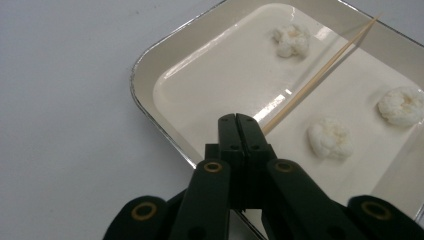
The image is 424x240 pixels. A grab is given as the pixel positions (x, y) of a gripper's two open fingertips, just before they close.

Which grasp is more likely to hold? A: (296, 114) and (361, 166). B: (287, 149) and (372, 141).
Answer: B

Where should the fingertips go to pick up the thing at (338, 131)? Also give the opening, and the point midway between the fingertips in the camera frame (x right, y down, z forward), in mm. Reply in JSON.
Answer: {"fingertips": [[296, 143], [359, 135]], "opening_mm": 37, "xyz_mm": [64, 11, 120]}

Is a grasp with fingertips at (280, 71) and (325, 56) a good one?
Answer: No

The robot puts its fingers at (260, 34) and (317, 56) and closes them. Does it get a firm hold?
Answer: Yes

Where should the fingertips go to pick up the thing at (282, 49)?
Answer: [[258, 45], [321, 44]]

